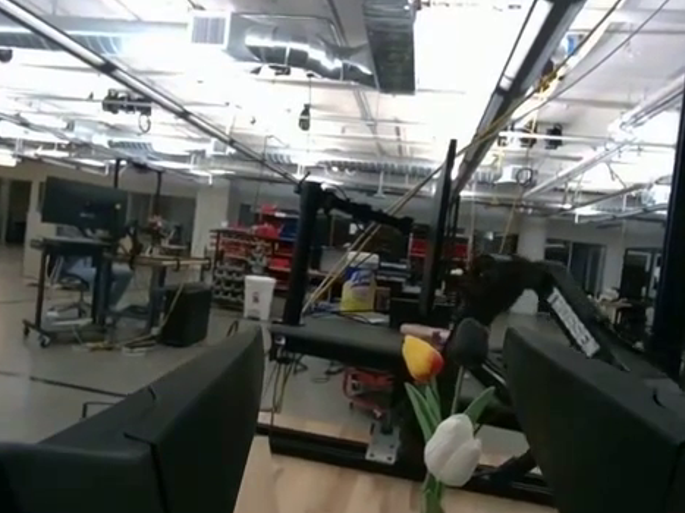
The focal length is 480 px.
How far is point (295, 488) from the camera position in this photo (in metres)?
0.685

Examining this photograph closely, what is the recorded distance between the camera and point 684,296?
2.237 feet

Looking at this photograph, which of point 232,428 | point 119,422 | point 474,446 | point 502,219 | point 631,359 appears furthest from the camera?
point 502,219

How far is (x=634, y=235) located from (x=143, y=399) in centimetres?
536.0

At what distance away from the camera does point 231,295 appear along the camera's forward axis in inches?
194.87

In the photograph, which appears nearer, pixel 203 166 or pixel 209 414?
pixel 209 414

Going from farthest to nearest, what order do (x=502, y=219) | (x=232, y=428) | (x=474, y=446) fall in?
(x=502, y=219) > (x=474, y=446) > (x=232, y=428)

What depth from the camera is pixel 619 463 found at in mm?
68

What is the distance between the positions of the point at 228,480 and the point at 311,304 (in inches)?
50.93

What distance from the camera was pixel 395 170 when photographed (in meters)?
4.887

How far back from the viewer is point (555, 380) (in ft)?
0.275

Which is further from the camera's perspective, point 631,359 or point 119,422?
point 631,359

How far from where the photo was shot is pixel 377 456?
0.781 m

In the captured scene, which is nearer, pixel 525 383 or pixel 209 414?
pixel 209 414

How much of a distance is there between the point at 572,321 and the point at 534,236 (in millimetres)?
4464

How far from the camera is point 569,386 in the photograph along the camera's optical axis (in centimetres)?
8.0

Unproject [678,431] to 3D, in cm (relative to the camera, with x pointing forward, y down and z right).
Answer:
(6.0, 2.3, 4.3)

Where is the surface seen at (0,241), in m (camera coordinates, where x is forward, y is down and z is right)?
(5.125, -0.165, -3.720)

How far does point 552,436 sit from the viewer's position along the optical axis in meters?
0.085

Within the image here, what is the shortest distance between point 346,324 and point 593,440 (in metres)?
1.231

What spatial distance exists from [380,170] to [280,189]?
3.529 ft

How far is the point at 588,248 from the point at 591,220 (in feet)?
0.909

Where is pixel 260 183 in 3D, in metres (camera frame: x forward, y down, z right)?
(5.077, -0.770, -0.875)
